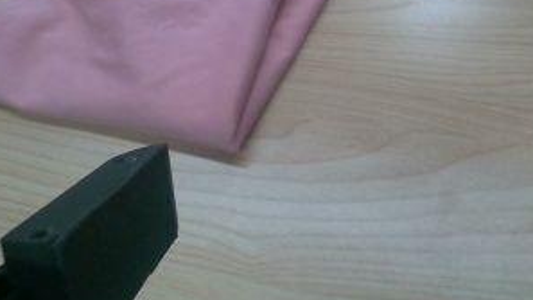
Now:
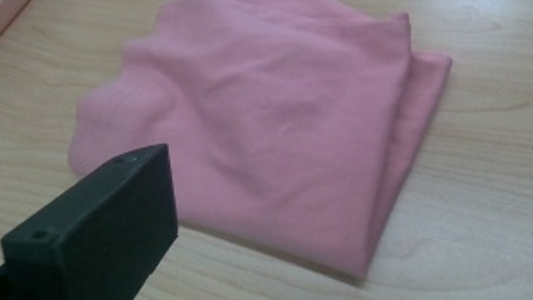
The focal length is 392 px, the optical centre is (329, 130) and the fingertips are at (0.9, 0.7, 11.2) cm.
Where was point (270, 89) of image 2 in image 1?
out of view
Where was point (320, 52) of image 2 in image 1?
out of view
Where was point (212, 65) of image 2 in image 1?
out of view
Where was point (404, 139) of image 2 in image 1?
[286, 33]
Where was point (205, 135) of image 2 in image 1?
[89, 40]
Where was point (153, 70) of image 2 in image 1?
out of view
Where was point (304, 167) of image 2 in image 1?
[180, 56]
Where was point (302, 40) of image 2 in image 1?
out of view
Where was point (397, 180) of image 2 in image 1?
[277, 68]
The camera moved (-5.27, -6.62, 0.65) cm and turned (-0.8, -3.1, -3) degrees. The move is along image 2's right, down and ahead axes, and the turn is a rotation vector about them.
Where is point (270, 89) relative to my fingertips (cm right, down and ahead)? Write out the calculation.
In image 1: out of view, so can't triangulate
Estimated depth ≈ 22.3 cm
Right of the camera = (x - centre x) · depth / focal length = (270 - 329) · 22.3 / 392 = -3.4 cm
Down from the camera = (y - centre y) · depth / focal length = (89 - 130) · 22.3 / 392 = -2.3 cm
Offset = (right, down, depth) - fingertips = (-3.4, -2.3, 22.3) - (0.9, 0.7, 11.2) = (-4.3, -3.0, 11.1) cm
Is that point where the fingertips would close? no
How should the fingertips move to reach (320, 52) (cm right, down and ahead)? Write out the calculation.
In image 1: out of view, so can't triangulate
Estimated depth ≈ 23.9 cm
Right of the camera = (x - centre x) · depth / focal length = (320 - 329) · 23.9 / 392 = -0.5 cm
Down from the camera = (y - centre y) · depth / focal length = (52 - 130) · 23.9 / 392 = -4.8 cm
Offset = (right, down, depth) - fingertips = (-0.5, -4.8, 23.9) - (0.9, 0.7, 11.2) = (-1.4, -5.5, 12.7) cm
Is that point where the fingertips would close? no
